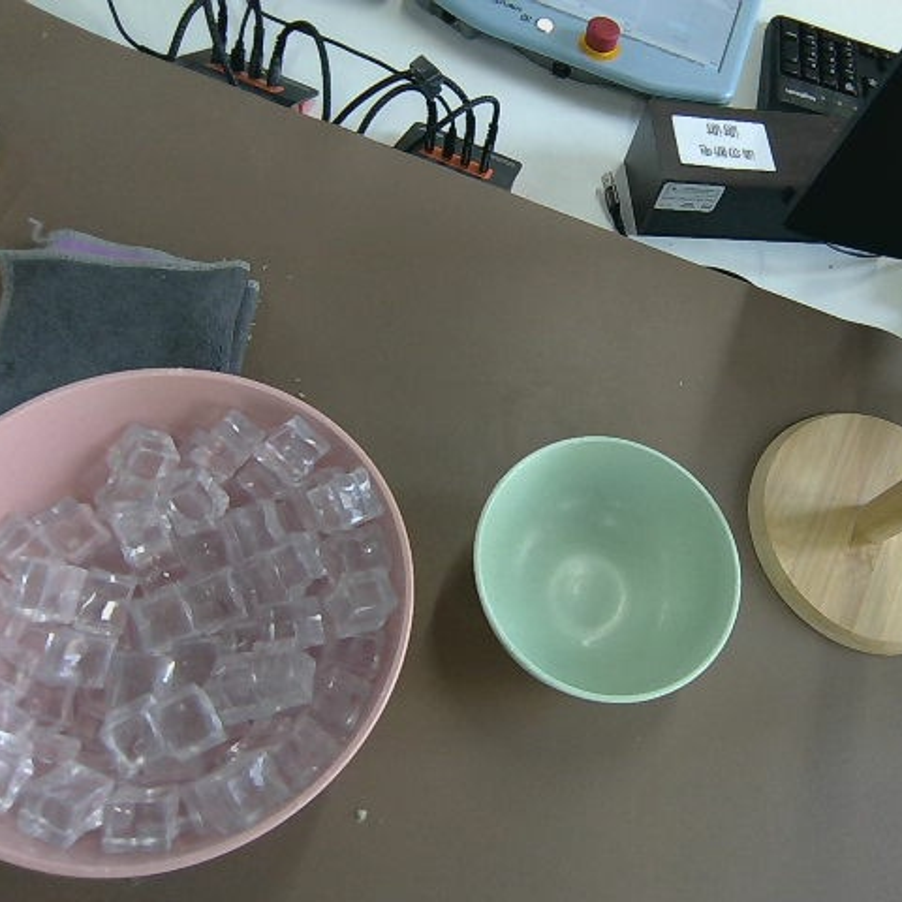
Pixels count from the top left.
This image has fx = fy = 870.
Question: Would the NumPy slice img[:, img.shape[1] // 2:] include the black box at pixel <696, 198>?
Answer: Yes

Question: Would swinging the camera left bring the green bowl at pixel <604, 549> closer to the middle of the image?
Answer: No

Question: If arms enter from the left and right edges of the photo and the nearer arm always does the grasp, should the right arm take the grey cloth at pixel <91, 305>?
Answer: No

